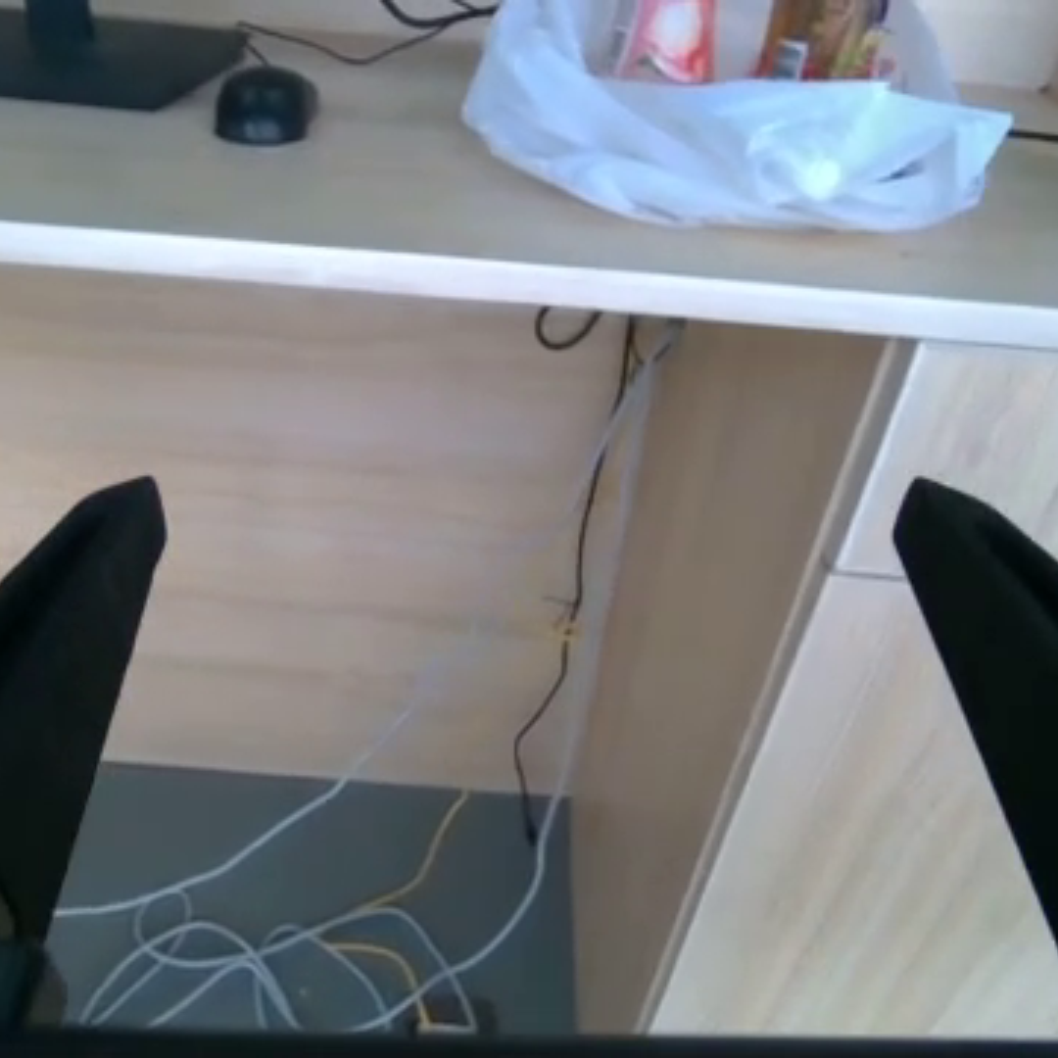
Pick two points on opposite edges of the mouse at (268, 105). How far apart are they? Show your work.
Physical size: about 5.4 cm
Endpoints: (216, 105), (315, 105)
Size in pixels = 315 - 216 = 99 px
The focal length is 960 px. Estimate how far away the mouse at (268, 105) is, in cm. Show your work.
Depth = focal length * physical size / size in pixels = 960 * 5.4 / 99 = 52.4 cm
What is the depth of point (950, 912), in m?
0.66
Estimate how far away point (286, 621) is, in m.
1.13
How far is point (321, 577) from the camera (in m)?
1.09
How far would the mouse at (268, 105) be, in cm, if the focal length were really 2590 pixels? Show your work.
Depth = focal length * physical size / size in pixels = 2590 * 5.4 / 99 = 141.3 cm
